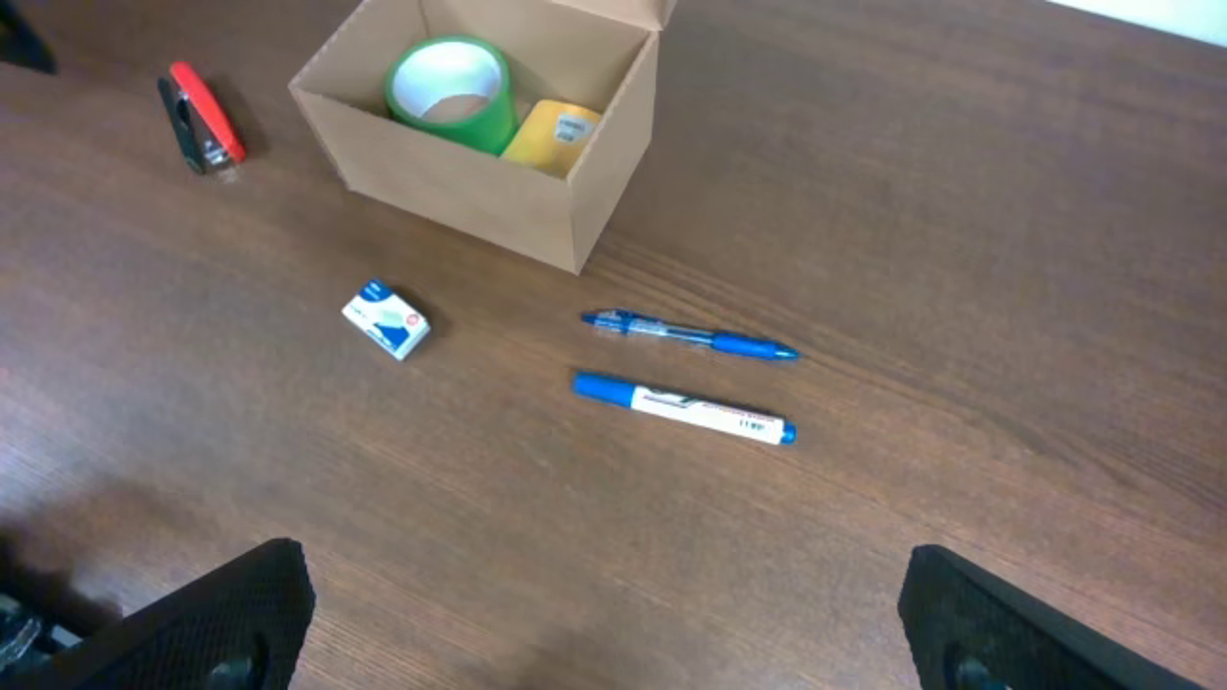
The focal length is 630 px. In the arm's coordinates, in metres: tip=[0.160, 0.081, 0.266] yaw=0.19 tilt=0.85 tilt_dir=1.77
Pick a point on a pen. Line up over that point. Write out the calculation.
Pen: at (760, 428)
Where the gripper would land: (613, 608)
Error right in the image ≈ 0.088 m
Error up in the image ≈ 0.102 m
Image right, in the arm's axes = (cos(yaw), sin(yaw)) = (cos(0.19), sin(0.19)) = (0.982, 0.189)
Image up, in the arm's axes = (-sin(yaw), cos(yaw)) = (-0.189, 0.982)
Move = error right · image right + error up · image up = 0.088 · (0.982, 0.189) + 0.102 · (-0.189, 0.982) = (0.067, 0.117) m
Goal = tip + move = (0.160, 0.081) + (0.067, 0.117) = (0.227, 0.198) m
Distance to move = √(0.067² + 0.117²) = 0.135 m
Already lined up (within 0.02 m)? 0.135 ≥ 0.02, so no
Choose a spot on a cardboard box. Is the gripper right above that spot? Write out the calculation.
Cardboard box: at (578, 45)
Where the gripper would land: (613, 608)
Error right in the image ≈ -0.027 m
Error up in the image ≈ 0.357 m
Image right, in the arm's axes = (cos(yaw), sin(yaw)) = (cos(0.19), sin(0.19)) = (0.982, 0.189)
Image up, in the arm's axes = (-sin(yaw), cos(yaw)) = (-0.189, 0.982)
Move = error right · image right + error up · image up = -0.027 · (0.982, 0.189) + 0.357 · (-0.189, 0.982) = (-0.094, 0.345) m
Goal = tip + move = (0.160, 0.081) + (-0.094, 0.345) = (0.066, 0.426) m
Distance to move = √((-0.094)² + 0.345²) = 0.358 m
Lined up (within 0.02 m)? 0.358 ≥ 0.02, so no
